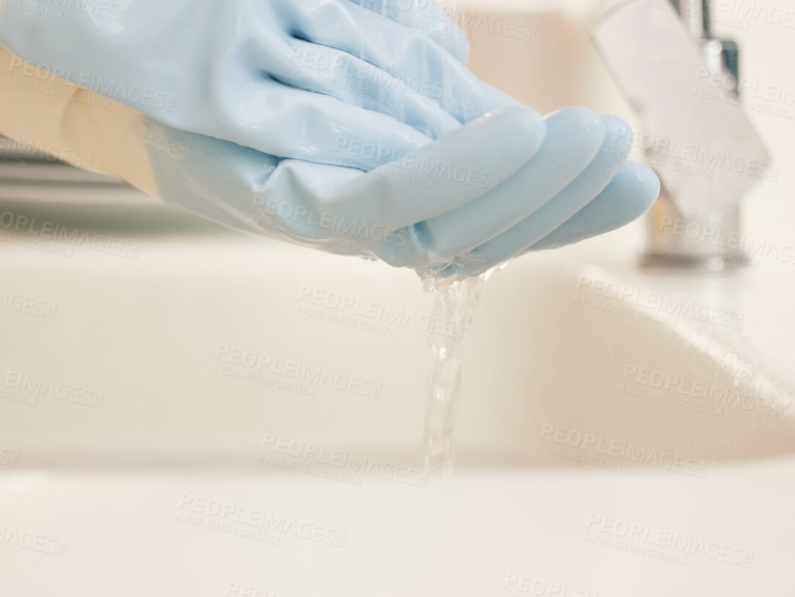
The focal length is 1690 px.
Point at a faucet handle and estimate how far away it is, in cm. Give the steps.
Pixel: (684, 105)
Edge pixels: (625, 2), (736, 204)
Apparent size = √((736 - 625)² + (204 - 2)²) = 230 px
Real size ≈ 9.0 cm
Distance = focal length × real size / apparent size = 1690 × 9.0 / 230 = 66.1 cm
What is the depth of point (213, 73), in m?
0.480
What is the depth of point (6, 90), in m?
0.533
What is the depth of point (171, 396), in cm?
73.8
